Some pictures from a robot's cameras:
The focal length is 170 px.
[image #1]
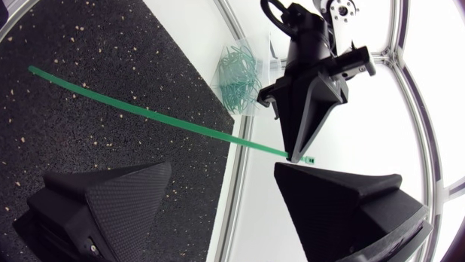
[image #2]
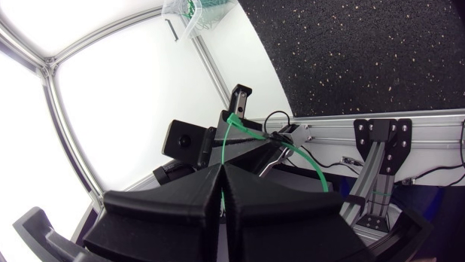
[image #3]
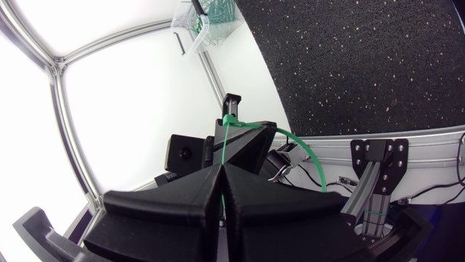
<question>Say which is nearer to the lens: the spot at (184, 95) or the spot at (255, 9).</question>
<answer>the spot at (255, 9)</answer>
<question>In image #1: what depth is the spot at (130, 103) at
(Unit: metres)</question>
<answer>0.231 meters</answer>
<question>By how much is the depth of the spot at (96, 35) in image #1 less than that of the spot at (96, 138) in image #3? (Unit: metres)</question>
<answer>0.421 meters</answer>
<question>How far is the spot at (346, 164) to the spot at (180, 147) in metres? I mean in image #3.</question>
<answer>0.416 meters</answer>
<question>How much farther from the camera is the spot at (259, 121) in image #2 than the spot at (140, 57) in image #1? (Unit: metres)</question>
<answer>0.471 meters</answer>
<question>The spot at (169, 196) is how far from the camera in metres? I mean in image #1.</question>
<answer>0.300 meters</answer>
